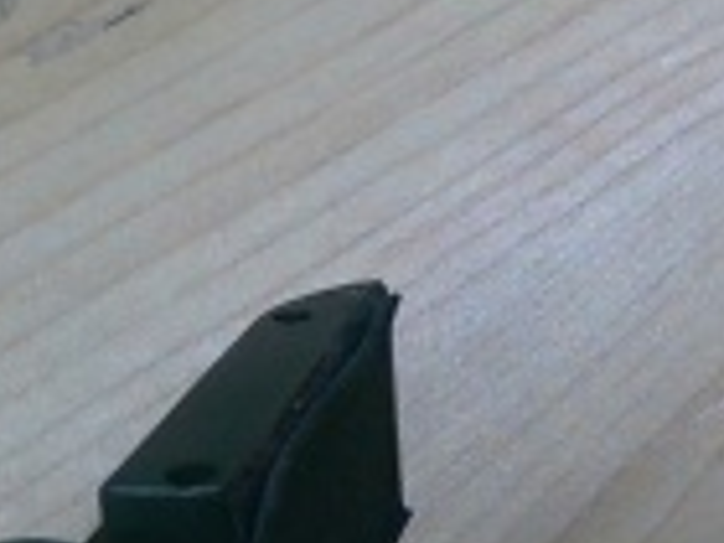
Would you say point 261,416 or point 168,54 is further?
point 168,54

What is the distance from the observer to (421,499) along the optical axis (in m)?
0.129

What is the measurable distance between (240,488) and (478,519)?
0.203 ft

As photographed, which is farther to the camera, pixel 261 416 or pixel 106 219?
pixel 106 219

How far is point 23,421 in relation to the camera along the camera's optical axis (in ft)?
0.467

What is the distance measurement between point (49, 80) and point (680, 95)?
0.083 metres

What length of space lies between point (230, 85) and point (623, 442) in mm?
71

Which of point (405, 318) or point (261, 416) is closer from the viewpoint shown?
point (261, 416)

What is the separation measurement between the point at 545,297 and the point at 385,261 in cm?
2.0

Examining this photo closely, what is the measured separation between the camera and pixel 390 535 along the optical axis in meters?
0.122

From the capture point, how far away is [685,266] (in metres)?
0.134

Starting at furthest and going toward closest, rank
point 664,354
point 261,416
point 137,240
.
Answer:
point 137,240
point 664,354
point 261,416

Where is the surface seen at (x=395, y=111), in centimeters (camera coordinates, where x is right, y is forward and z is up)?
(0.5, 15.0, 2.1)

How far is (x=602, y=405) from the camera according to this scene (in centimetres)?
12.9

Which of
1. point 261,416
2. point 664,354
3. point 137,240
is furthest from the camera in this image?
point 137,240

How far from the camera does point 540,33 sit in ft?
0.496

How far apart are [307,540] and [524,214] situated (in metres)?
0.071

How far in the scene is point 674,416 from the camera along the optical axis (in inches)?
4.97

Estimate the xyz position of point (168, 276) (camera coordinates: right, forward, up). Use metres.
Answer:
(-0.023, 0.147, -0.001)

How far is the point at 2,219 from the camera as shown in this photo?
0.506 ft

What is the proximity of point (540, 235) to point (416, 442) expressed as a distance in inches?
1.18

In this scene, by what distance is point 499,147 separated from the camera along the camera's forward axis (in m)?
0.145

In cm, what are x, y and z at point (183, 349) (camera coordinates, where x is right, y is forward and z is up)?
(-2.0, 14.2, -0.9)
